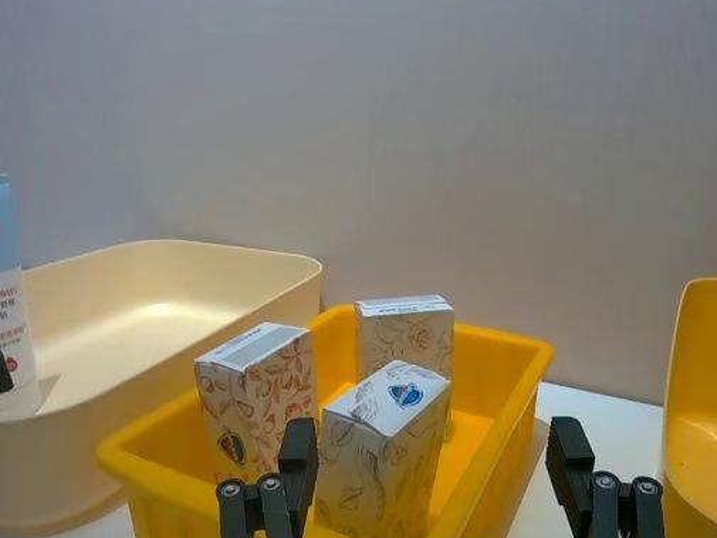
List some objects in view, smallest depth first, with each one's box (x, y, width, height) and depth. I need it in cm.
1. small patterned box: [195, 324, 123, 159], 28.7 cm
2. small patterned box: [355, 295, 99, 85], 36.2 cm

